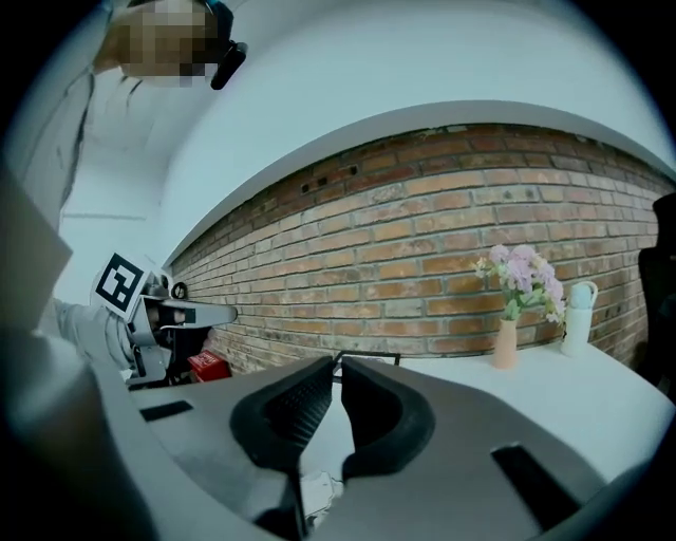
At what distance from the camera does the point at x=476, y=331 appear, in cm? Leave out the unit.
34.5
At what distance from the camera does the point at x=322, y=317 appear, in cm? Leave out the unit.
55.0
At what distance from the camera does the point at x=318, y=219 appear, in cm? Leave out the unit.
53.5
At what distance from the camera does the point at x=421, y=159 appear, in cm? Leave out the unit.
37.7
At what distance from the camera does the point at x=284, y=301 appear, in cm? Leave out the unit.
62.4
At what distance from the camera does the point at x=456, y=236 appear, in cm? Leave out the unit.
36.1
